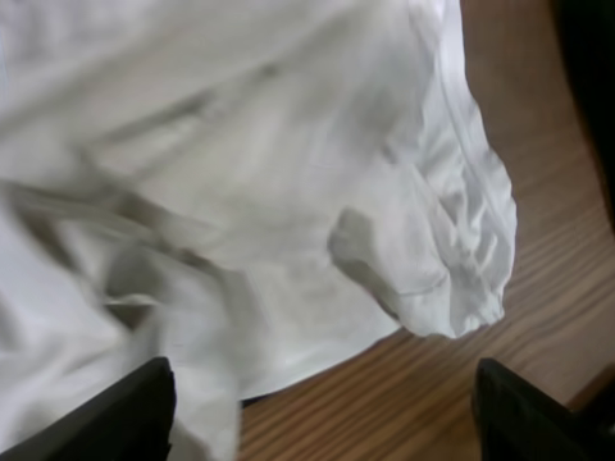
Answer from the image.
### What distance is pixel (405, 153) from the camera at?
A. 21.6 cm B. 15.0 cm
A.

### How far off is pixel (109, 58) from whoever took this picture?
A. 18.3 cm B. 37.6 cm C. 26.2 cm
A.

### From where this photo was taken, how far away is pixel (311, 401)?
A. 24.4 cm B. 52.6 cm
A.

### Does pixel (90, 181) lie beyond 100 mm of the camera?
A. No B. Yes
B.

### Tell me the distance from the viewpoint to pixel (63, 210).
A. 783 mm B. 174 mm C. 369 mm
B.

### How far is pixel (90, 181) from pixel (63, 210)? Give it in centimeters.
1.6 cm

